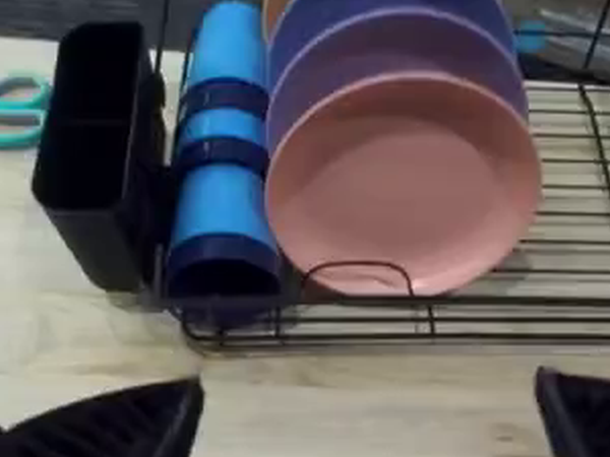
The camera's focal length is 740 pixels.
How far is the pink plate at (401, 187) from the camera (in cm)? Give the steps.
Physical size ≈ 17.2 cm
Edges: (267, 182), (539, 182)
Size in pixels = 539 - 267 = 272 px
Depth = focal length * physical size / size in pixels = 740 * 17.2 / 272 = 46.8 cm
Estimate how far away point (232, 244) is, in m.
0.457
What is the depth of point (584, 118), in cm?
66.1
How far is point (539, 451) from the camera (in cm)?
50.8
